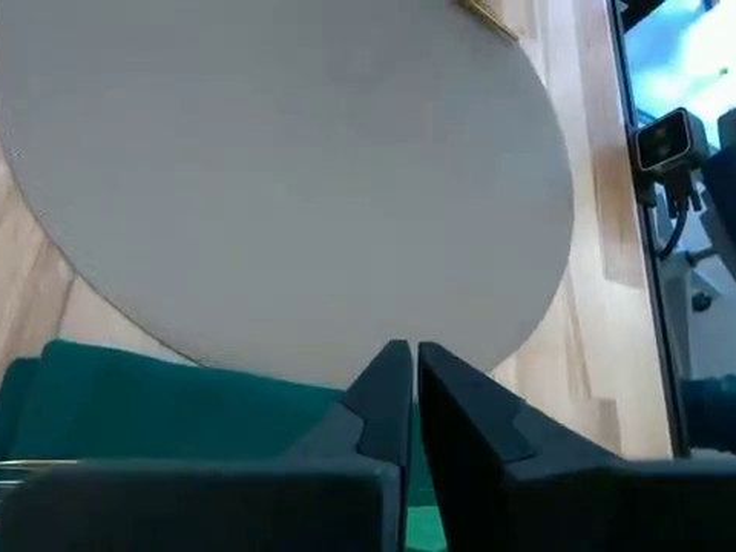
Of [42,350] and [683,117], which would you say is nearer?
[42,350]

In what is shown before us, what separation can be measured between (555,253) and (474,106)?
0.124m

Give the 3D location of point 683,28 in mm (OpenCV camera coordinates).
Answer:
(1635, -1285, 2540)

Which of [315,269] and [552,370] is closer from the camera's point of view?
[315,269]

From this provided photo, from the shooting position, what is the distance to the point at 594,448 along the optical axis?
0.204ft

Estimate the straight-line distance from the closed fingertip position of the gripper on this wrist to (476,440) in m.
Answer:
0.043

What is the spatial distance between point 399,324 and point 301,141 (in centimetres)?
12.2

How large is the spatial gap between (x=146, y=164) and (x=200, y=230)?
43 millimetres

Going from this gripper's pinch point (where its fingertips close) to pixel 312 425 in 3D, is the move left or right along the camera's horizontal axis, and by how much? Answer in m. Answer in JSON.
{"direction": "left", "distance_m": 0.038}

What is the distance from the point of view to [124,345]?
0.223 m

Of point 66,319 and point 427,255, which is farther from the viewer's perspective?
point 427,255

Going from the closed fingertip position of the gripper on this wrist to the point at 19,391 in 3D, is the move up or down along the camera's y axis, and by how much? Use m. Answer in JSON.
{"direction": "down", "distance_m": 0.025}

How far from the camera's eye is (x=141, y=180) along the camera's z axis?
0.248 metres

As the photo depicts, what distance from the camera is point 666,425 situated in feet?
1.151

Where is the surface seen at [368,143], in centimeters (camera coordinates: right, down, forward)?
(0.1, -8.4, 31.6)

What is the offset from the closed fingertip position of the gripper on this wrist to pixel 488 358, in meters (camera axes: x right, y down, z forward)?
(0.062, 0.030, 0.192)

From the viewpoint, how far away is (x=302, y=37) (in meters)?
0.321

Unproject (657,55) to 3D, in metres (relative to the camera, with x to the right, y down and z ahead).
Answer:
(1.366, -1.040, 2.316)

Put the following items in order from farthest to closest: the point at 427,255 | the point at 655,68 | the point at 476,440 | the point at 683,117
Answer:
the point at 655,68 > the point at 683,117 > the point at 427,255 > the point at 476,440

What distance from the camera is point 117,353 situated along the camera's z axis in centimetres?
20.8

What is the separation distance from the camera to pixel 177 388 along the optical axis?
0.214 metres

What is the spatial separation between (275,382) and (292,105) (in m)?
0.167

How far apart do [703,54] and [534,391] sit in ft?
9.926

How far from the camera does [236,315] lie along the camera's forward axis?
247 millimetres

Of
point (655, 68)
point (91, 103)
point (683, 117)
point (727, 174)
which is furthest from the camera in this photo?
point (655, 68)

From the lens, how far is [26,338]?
0.208 m
